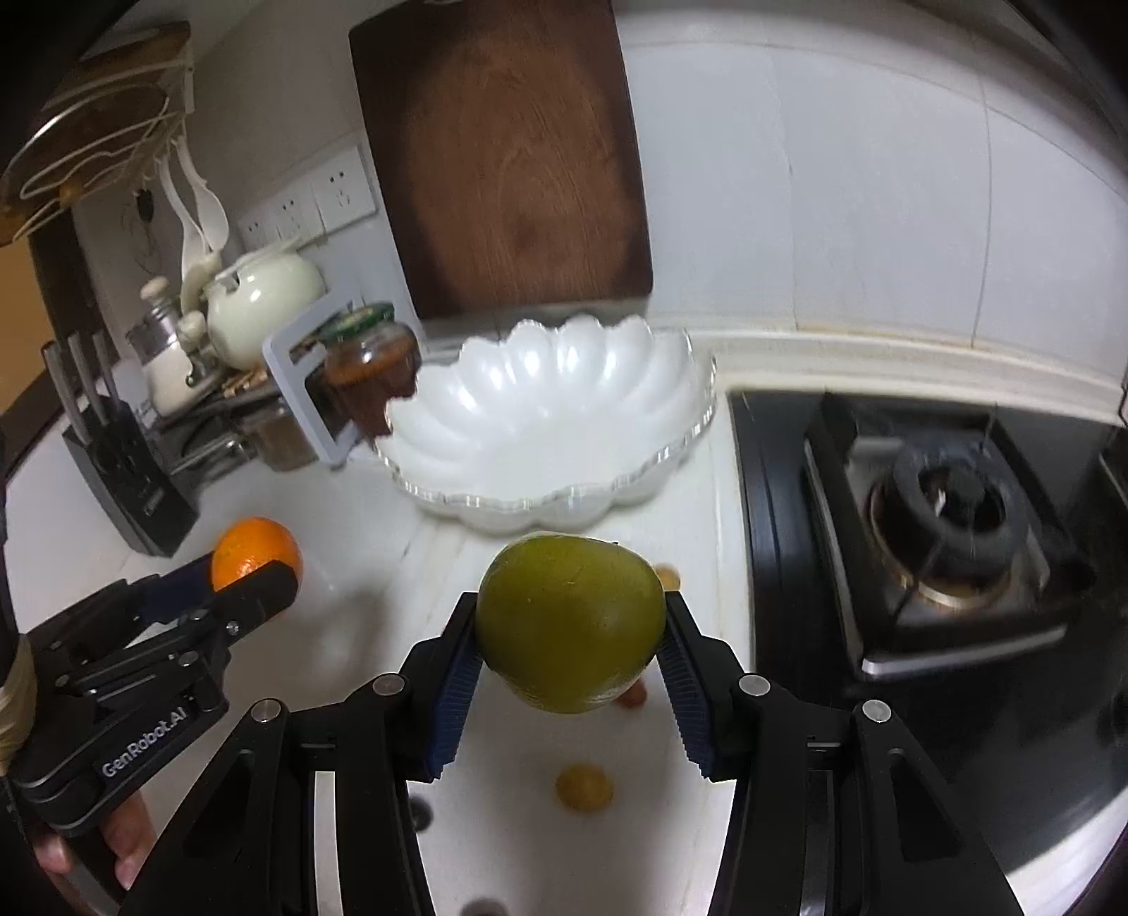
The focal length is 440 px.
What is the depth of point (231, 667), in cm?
25.9
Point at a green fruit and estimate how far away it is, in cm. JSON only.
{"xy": [569, 618], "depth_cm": 8.9}
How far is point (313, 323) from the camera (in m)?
0.382
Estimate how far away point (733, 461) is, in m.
0.339
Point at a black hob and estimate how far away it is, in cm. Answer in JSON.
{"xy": [938, 558], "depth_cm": 17.8}
